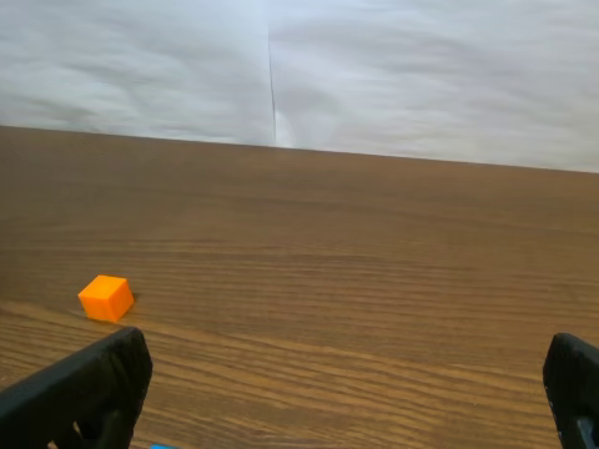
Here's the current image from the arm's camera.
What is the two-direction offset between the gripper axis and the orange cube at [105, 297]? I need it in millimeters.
Left: 199 mm, then down: 131 mm
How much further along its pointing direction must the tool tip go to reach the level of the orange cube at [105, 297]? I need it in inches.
7.4 in
